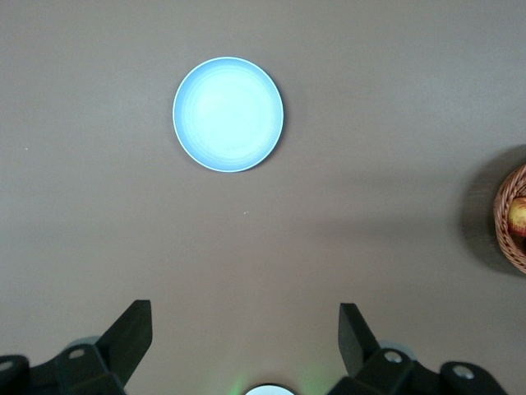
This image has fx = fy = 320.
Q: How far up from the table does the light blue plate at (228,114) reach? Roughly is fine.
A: 19 mm.
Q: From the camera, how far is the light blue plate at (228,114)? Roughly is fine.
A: 581 mm.
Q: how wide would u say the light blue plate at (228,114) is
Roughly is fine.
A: 194 mm.
